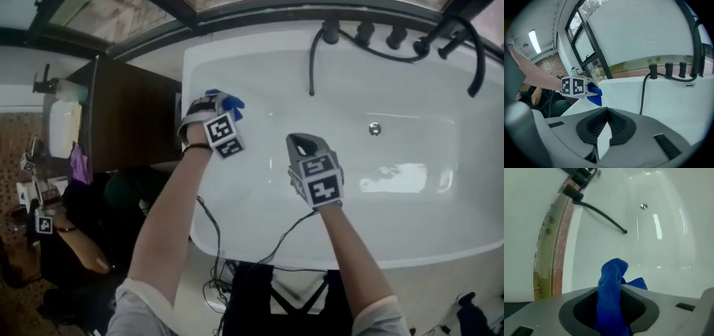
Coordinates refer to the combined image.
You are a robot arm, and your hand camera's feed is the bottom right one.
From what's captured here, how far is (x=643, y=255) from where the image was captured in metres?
0.494

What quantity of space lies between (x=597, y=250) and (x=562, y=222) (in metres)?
0.658

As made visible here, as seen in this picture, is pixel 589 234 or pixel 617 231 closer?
pixel 589 234

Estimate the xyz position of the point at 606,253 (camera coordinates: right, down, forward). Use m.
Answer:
(-0.012, 0.006, 0.324)

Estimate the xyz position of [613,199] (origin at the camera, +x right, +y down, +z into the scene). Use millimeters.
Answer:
(33, -330, 389)

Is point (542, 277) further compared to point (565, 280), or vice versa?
point (542, 277)

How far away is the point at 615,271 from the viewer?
95 mm

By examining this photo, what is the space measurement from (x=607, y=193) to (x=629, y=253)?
40.6cm

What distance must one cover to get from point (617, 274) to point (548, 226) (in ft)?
2.571

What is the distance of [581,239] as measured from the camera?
235mm

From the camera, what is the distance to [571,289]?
19.7 centimetres

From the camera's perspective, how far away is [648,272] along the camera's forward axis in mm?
459

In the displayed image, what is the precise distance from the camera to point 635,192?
1.944ft

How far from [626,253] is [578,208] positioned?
363mm

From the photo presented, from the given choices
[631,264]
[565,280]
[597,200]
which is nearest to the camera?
[565,280]

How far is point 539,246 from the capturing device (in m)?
0.473

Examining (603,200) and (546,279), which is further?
(546,279)

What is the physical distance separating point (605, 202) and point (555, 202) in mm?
650

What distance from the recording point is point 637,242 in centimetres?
51.5

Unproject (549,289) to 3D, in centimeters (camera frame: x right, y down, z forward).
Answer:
(-58.2, 37.3, 53.2)

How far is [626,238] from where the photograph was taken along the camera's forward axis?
45.9 cm

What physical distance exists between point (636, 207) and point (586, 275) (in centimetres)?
67.2

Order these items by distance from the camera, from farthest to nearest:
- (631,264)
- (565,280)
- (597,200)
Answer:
(631,264)
(597,200)
(565,280)
